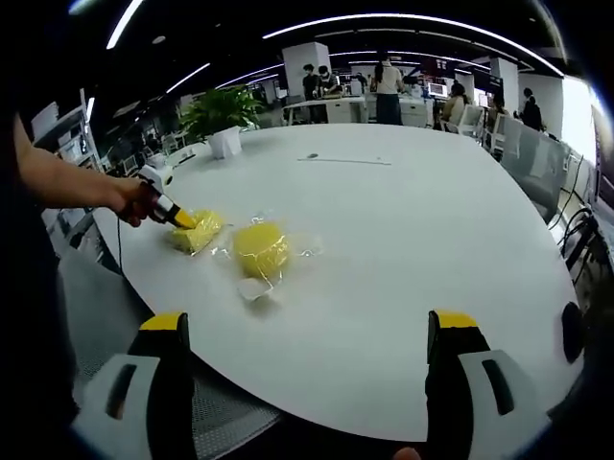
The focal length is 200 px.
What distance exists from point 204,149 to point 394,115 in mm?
2391

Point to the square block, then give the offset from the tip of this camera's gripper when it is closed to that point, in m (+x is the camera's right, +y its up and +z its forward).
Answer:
(200,230), offset (-0.212, 0.049, 0.209)

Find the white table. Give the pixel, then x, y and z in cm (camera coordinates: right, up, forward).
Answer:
(413, 219), at (18.3, 1.2, 32.2)

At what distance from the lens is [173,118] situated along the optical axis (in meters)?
4.62

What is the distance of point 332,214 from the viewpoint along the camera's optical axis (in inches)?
14.52

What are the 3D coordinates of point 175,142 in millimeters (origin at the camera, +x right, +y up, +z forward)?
(-4089, 2598, 4830)

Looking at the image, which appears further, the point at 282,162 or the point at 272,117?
the point at 272,117

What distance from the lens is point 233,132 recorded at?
780 mm

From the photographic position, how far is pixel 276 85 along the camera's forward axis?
16.536 ft

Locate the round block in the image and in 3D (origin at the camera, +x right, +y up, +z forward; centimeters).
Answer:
(261, 250), at (-6.1, -3.1, 25.6)

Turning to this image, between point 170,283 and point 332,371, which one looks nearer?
point 332,371

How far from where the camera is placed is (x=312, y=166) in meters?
0.59

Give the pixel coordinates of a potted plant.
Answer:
[222,115]

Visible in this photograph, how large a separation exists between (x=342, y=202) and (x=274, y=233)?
6.78 inches

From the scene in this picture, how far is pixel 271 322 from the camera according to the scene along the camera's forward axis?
0.695 ft

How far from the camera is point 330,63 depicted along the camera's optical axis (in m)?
4.96

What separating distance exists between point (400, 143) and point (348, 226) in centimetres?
59.0

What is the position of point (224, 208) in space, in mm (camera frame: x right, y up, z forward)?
(-198, 44, 450)

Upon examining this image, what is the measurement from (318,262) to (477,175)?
1.837 ft

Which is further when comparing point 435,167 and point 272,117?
point 272,117

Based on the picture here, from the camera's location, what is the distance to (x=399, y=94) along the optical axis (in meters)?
2.12
